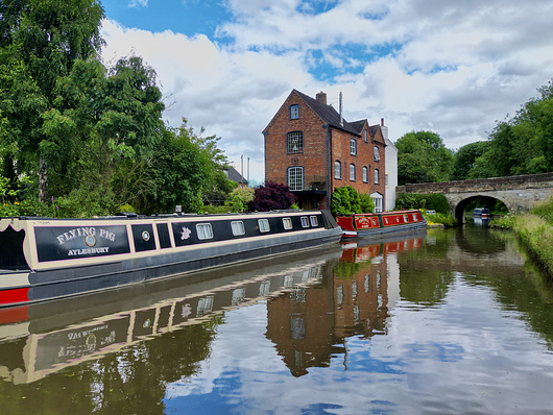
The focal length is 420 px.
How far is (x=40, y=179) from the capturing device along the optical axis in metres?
15.6

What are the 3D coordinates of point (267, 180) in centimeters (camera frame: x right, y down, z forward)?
(-62, -180, 2832)

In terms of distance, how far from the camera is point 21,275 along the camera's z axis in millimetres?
7621

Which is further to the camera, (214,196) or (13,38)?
(214,196)

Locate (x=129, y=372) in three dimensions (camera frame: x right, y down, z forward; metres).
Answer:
(-1.69, 1.91, 4.72)

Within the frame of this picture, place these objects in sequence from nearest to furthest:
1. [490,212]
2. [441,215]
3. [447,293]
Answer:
1. [447,293]
2. [441,215]
3. [490,212]

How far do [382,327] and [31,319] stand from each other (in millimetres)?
5855

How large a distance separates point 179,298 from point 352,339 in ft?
13.2

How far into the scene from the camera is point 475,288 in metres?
9.84

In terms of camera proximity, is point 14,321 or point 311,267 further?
point 311,267

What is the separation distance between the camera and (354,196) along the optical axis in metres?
29.0

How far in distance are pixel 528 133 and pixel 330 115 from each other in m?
27.9

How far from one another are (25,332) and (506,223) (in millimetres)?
32471

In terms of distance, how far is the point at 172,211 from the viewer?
62.1ft

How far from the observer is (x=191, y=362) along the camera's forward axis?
5.08 m

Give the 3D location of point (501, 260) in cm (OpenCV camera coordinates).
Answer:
(771, 181, 1476)

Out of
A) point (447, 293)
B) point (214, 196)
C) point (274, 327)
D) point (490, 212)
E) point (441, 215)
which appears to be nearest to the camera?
point (274, 327)

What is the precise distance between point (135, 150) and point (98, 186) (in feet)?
7.80

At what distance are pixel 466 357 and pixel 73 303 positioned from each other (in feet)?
22.6

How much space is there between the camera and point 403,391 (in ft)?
14.2

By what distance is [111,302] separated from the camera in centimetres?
821

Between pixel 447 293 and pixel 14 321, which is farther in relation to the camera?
pixel 447 293

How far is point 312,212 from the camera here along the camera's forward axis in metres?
19.2
